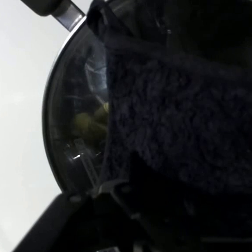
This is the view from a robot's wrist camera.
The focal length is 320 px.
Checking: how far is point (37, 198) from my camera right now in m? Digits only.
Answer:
0.385
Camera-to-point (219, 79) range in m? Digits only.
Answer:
0.145
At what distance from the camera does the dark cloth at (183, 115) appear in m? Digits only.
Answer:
0.152
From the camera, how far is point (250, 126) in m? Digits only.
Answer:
0.149
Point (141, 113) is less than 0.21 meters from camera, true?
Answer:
Yes.
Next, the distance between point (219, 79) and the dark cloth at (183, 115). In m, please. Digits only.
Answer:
0.024
